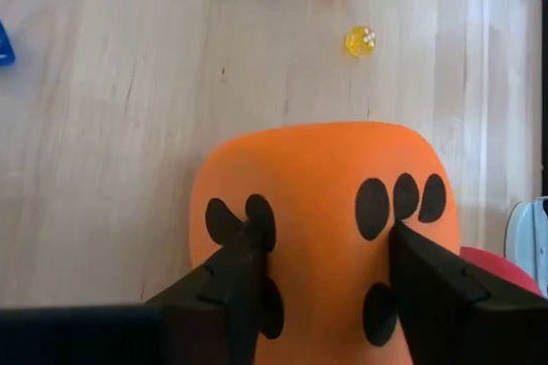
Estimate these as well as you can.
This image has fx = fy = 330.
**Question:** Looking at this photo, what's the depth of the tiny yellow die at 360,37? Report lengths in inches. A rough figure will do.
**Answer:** ~8 in

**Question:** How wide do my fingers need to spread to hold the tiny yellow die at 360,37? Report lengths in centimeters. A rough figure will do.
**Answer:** ~2 cm

